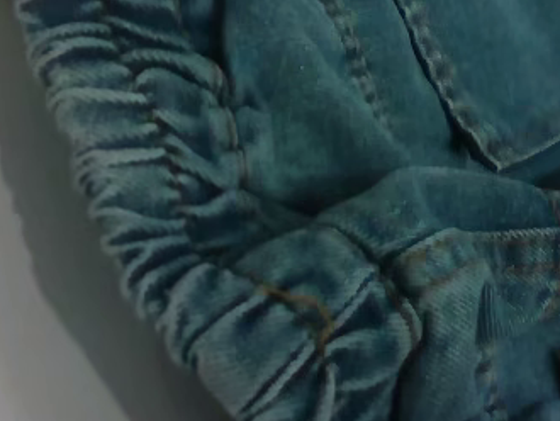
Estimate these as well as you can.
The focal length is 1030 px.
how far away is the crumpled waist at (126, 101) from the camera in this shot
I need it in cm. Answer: I'd estimate 20.4 cm.
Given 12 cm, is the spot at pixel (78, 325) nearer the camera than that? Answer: Nope
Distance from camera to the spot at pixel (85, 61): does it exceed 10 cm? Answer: Yep
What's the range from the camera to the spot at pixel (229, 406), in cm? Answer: About 19.3 cm.
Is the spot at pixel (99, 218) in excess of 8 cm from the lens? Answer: Yep
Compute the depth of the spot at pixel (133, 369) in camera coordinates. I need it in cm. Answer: It's about 20.9 cm away.
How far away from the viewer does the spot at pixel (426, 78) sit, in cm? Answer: It's roughly 31.7 cm from the lens.
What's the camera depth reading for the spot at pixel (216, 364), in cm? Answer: Its depth is about 19.3 cm.
